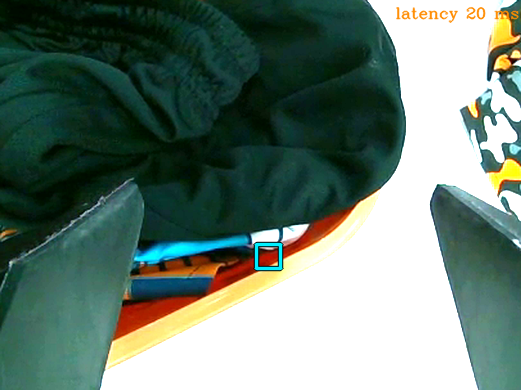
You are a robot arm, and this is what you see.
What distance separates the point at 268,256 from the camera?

0.231m

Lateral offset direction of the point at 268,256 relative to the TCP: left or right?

left

